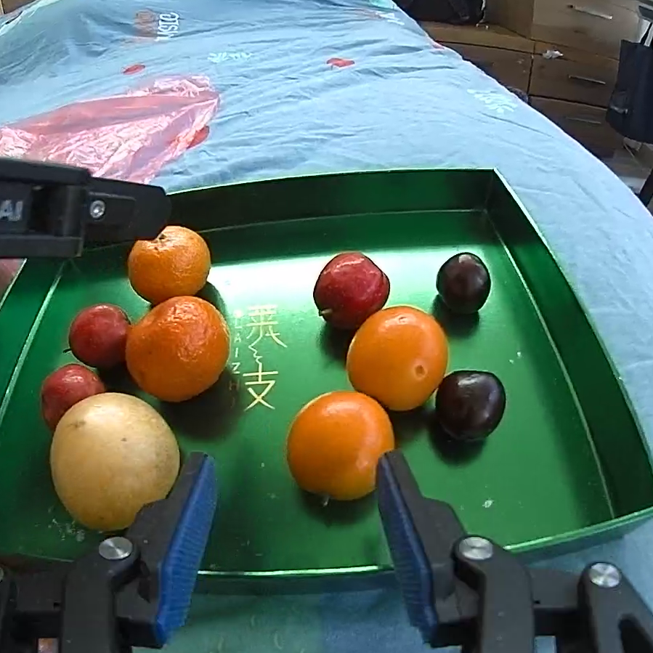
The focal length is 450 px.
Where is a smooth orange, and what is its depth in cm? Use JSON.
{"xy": [338, 438], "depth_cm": 14.2}
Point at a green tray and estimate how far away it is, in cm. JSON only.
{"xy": [564, 474], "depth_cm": 15.2}
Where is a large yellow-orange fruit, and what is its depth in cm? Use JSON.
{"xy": [112, 448], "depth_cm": 14.0}
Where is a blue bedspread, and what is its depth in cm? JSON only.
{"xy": [241, 61], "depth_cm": 57.5}
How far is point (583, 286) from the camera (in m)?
0.207
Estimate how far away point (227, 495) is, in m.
0.165
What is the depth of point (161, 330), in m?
0.172
